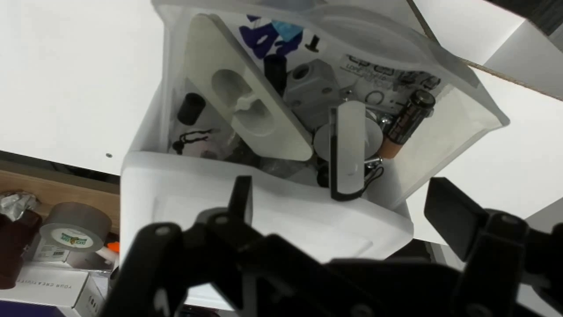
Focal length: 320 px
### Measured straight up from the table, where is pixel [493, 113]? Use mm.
152 mm

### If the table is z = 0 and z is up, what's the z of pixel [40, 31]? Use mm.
0 mm

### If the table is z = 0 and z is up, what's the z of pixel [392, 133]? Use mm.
123 mm

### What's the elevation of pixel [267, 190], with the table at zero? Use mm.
166 mm

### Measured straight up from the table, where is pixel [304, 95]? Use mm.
129 mm

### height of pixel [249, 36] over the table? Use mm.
118 mm

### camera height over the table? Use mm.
268 mm

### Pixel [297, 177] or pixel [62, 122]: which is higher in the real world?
pixel [297, 177]

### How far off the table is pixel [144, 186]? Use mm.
169 mm

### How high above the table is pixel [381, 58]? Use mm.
153 mm

